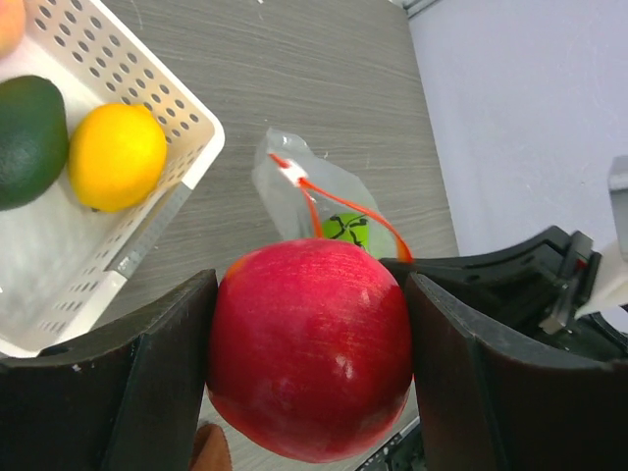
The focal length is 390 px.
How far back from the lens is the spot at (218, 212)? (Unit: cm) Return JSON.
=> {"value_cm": 39.2}
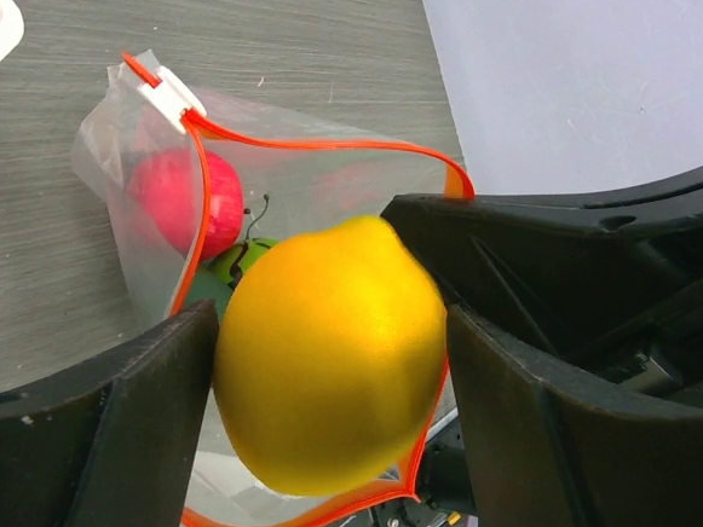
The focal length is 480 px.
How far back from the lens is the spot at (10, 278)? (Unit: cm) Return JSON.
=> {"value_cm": 28.4}
